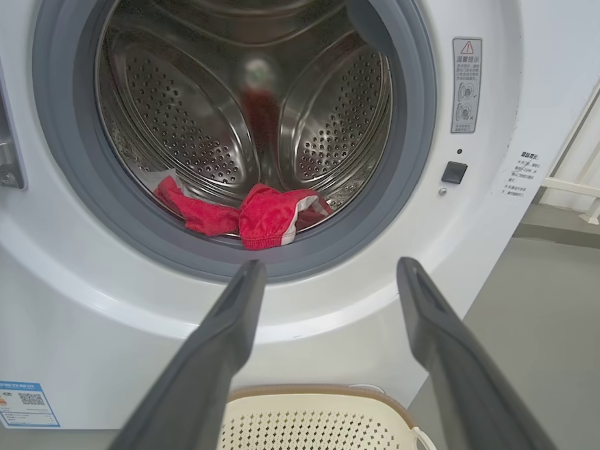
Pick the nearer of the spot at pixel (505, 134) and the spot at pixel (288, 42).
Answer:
spot at pixel (505, 134)
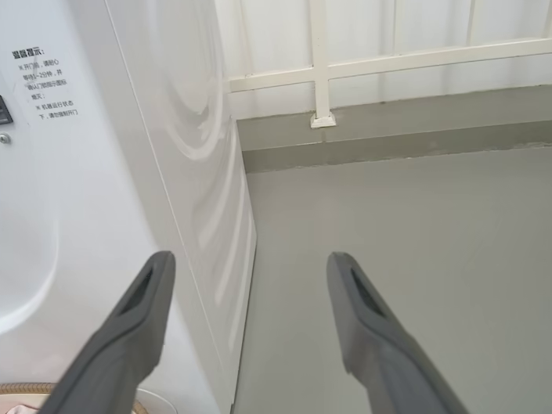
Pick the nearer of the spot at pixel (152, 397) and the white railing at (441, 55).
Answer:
spot at pixel (152, 397)
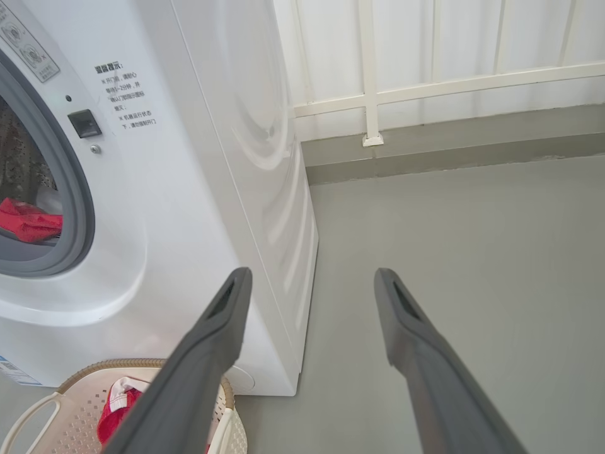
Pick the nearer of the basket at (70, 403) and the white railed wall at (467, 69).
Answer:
basket
